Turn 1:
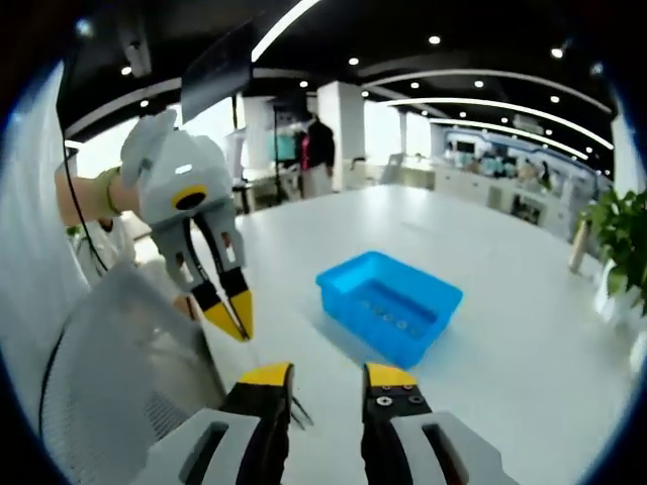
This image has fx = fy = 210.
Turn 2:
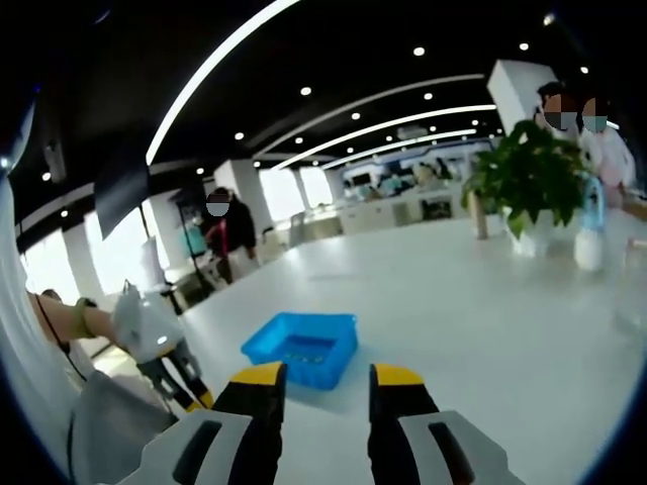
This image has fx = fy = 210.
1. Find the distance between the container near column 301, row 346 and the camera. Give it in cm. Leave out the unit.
37.0
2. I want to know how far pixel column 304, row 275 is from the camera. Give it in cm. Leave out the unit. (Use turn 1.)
39.7
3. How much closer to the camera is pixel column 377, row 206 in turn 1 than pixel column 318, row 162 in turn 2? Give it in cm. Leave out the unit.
396.5
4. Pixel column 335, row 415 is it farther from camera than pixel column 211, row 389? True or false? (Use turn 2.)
False.
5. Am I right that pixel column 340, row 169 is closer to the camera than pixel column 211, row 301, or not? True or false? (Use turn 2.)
False.
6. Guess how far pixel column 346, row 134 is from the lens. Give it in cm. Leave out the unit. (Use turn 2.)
421.4
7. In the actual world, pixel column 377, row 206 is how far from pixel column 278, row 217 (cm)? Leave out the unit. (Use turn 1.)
37.5
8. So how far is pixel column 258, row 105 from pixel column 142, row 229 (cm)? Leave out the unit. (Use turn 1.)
326.6
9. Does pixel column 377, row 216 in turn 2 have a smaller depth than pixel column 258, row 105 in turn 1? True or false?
True.
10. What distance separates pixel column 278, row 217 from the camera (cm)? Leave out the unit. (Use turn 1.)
72.2
